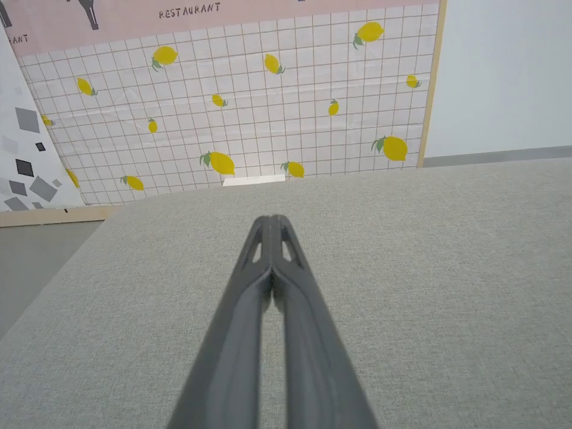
**Question:** I'd like the distance from the camera to the surface at <328, 259>. (in centimetres)
**Answer:** 31.9 cm

**Question:** Estimate how far from the lens the surface at <120, 246> is. (in centimetres)
**Answer:** 38.6 cm

**Question:** Tell me how much more distant the surface at <246, 210> is than the surface at <0, 400>. (in centimetres)
**Answer:** 19.7 cm

